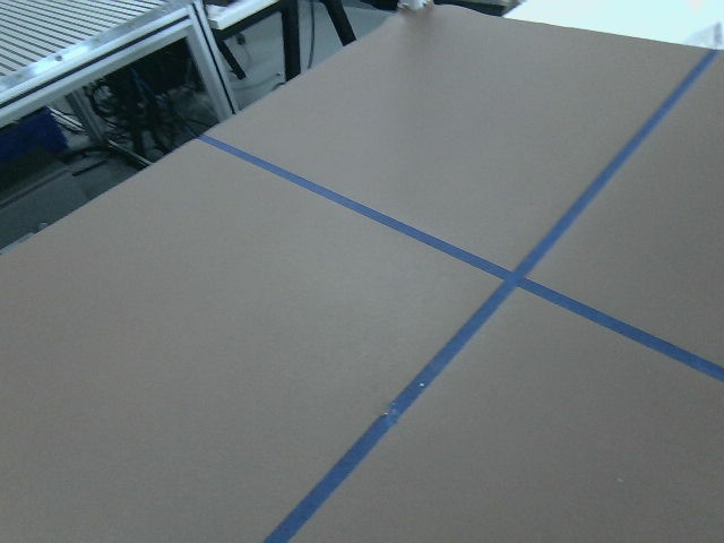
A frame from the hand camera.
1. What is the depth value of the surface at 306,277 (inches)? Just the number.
16.0
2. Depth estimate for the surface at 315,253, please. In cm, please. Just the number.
42.4
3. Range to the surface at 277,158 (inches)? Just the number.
21.0
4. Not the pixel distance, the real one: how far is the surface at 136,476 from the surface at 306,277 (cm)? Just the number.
17.6
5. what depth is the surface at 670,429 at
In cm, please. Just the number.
28.1
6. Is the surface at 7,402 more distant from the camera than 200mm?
Yes.
